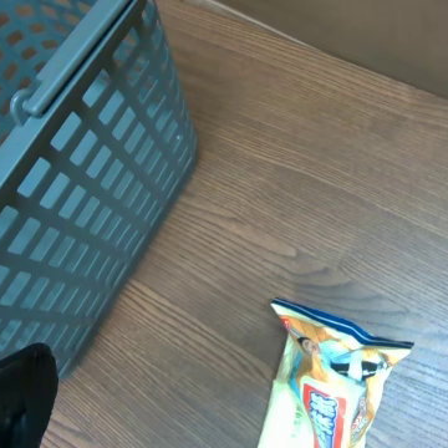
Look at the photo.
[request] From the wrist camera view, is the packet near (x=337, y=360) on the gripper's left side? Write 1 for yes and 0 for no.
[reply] 0
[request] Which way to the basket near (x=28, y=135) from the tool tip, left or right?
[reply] Left.
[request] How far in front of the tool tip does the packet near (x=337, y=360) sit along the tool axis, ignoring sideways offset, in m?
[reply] 0.194 m.
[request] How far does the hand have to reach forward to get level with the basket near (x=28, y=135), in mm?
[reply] 148 mm.
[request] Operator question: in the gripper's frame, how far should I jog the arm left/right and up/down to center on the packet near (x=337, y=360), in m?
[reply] Right 0.069 m, down 0.189 m.
